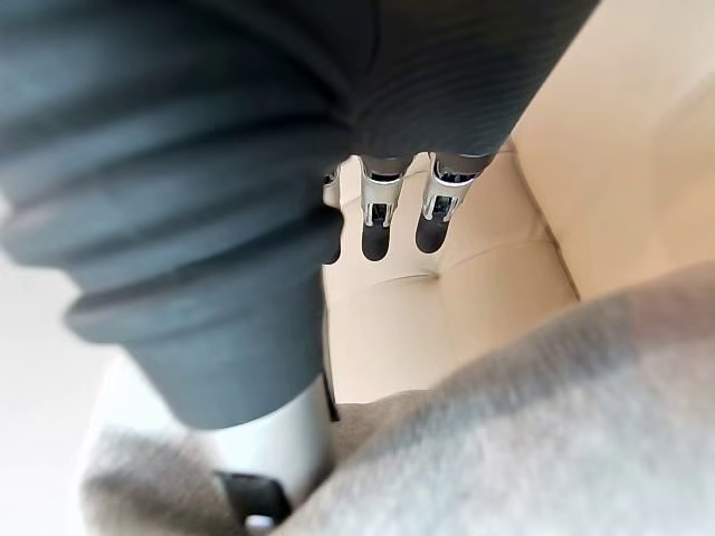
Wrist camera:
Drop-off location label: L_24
Input: I want to know how far the spot at pixel <136, 482> is from the camera.
Output: around 2.3 in
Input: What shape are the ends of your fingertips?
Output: The ends of the fingertips are rounded.
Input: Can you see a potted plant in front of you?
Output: No, there isn't one.
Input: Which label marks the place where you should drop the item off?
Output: The drop-off location is labelled L_24.
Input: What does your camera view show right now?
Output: A dark, ribbed robotic part and metal fingers with black tips hang over a cream padded surface, with blurry grey-beige fabric in the foreground.
